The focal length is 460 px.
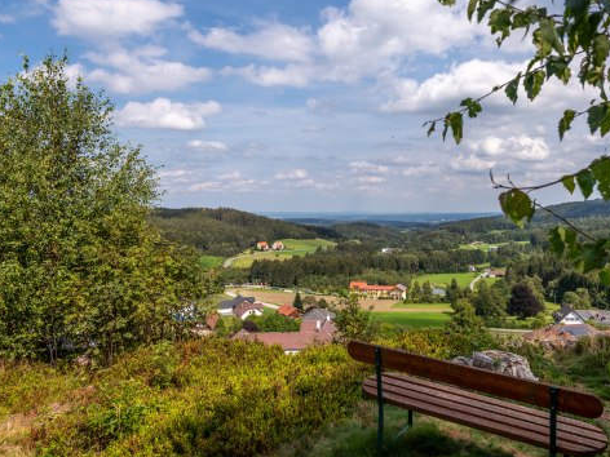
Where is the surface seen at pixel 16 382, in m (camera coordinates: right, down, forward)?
(-5.19, 2.82, 9.46)

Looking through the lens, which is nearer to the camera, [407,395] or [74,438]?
[407,395]

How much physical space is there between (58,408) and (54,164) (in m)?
8.39

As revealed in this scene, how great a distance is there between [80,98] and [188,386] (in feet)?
36.7

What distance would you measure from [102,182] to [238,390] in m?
8.95

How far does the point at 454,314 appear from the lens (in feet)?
40.0

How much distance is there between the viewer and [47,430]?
21.9 ft

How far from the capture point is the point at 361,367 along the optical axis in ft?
24.8

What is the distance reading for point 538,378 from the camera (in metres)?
7.62

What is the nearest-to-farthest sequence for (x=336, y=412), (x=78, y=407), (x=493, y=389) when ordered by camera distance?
(x=493, y=389) → (x=336, y=412) → (x=78, y=407)

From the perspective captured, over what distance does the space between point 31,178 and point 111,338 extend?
4709 millimetres

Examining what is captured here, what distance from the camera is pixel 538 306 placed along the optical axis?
66.6m

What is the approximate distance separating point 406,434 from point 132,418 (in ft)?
11.5

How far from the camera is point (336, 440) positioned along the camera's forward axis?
542cm

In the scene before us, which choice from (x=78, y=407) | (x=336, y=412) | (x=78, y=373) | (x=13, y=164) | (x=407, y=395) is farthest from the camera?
(x=13, y=164)

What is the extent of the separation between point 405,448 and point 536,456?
1459mm

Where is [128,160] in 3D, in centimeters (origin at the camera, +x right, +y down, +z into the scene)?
(-520, -207, 1483)

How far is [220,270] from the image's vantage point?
11883 millimetres

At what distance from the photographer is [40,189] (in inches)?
488

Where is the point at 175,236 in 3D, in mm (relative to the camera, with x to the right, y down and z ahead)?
(-3626, 228, 14008)

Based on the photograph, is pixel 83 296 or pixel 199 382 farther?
pixel 83 296

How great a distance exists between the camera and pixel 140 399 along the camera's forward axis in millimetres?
6934

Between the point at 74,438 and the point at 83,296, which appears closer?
the point at 74,438
